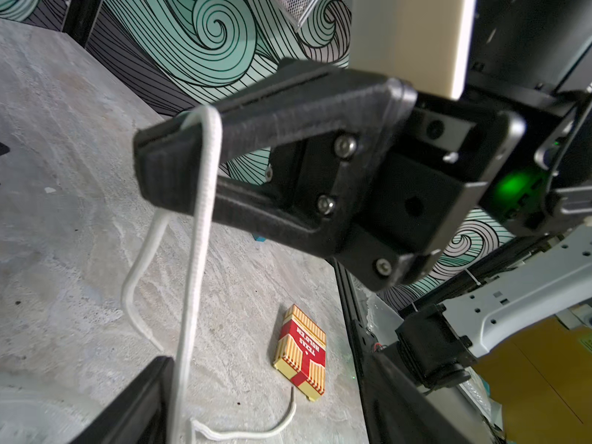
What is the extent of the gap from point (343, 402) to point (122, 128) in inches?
19.46

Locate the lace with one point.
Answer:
(204,161)

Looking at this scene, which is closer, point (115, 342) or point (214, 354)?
point (115, 342)

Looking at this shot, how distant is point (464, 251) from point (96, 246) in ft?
2.653

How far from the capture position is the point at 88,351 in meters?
0.165

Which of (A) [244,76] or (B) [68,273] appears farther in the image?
(A) [244,76]

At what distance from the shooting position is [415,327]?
39.1 centimetres

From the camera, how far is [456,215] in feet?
0.312

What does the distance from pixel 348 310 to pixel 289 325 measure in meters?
0.250

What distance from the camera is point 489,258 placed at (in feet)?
2.344

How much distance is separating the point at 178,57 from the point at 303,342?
564 millimetres

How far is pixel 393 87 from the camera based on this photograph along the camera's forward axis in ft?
0.274

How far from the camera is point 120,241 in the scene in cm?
23.9

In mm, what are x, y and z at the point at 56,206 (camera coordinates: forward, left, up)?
(212, 227, 14)

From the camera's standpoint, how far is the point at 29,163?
0.218 meters

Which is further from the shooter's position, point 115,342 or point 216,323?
point 216,323

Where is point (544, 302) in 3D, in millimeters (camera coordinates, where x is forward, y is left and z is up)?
(327, -291, -89)

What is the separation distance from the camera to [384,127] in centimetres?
9.0
